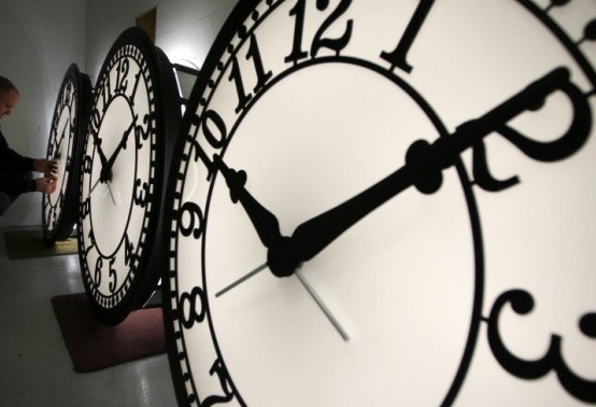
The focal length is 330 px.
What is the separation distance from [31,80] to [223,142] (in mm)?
3012

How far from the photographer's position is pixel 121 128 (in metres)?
1.02

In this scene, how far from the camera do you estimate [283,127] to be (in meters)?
0.49

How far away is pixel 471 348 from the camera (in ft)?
0.98

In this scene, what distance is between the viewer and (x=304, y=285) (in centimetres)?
43

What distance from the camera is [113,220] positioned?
994mm

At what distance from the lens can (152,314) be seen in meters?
1.28

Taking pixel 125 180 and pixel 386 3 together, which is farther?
pixel 125 180

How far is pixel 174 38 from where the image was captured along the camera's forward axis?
4.88ft

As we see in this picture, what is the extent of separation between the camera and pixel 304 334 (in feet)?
1.41

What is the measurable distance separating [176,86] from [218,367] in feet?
2.30

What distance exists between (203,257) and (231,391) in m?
0.23

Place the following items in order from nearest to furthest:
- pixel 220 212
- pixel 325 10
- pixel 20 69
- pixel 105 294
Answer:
pixel 325 10, pixel 220 212, pixel 105 294, pixel 20 69

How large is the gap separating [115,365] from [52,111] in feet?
8.80

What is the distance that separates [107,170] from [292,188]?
821mm

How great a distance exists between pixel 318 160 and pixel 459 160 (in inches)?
6.9

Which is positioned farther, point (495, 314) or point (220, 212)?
point (220, 212)

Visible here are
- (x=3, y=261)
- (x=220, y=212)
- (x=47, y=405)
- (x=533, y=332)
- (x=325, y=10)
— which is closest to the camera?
(x=533, y=332)

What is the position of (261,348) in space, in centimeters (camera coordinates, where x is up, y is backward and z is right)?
(-22, -48, -6)

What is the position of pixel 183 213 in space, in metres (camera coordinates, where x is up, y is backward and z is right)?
(-0.02, -0.67, -0.24)

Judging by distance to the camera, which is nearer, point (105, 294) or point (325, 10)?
point (325, 10)

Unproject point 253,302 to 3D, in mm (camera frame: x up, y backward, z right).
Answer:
(-158, -510, -73)

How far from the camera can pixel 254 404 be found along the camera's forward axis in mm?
474
